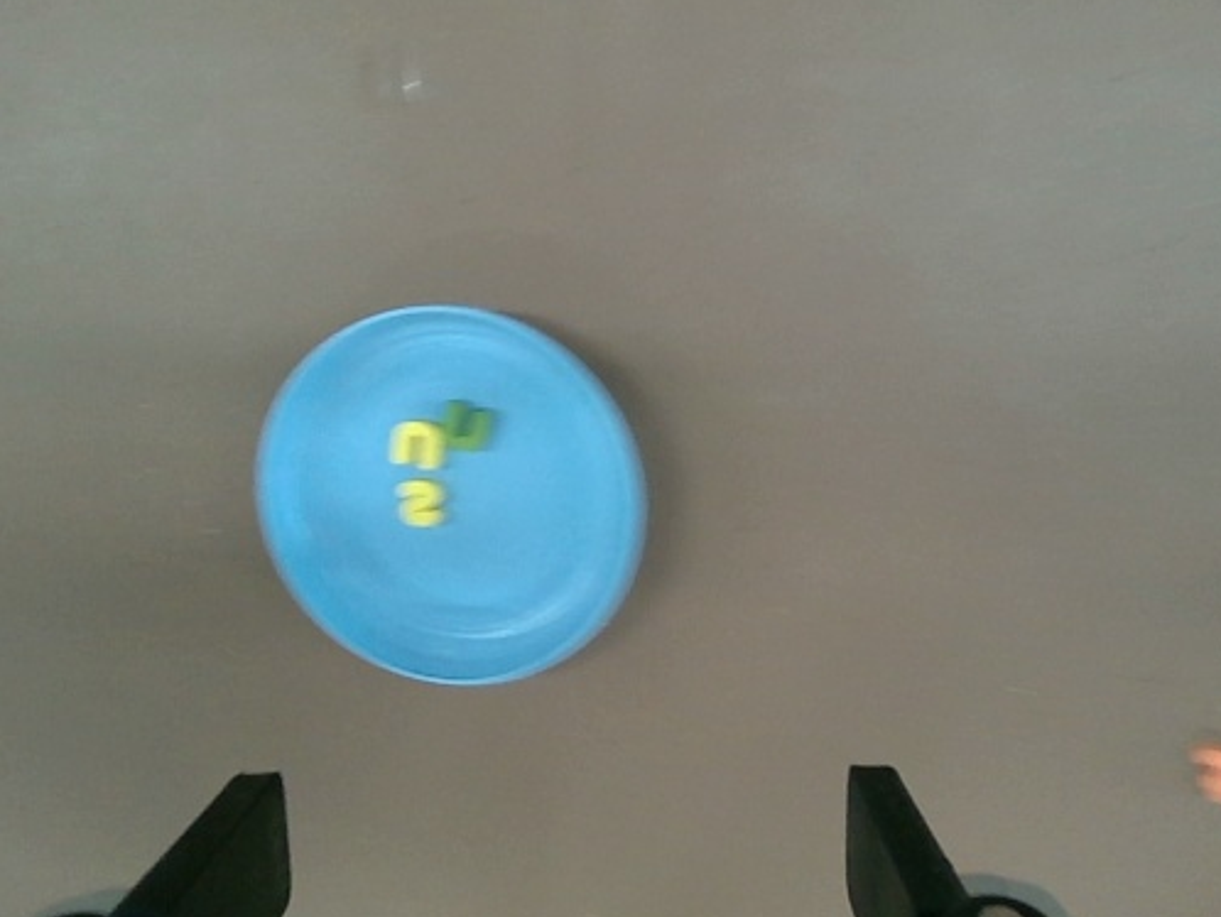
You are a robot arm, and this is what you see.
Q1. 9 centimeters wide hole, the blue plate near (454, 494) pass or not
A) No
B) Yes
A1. A

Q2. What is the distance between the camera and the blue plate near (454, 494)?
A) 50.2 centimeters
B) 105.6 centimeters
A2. A

